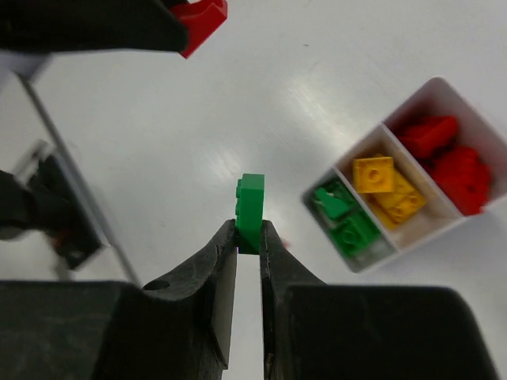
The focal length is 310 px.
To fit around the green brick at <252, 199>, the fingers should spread 12 millimeters.
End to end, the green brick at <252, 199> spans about 35 millimeters.
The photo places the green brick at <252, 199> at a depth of 129 millimeters.
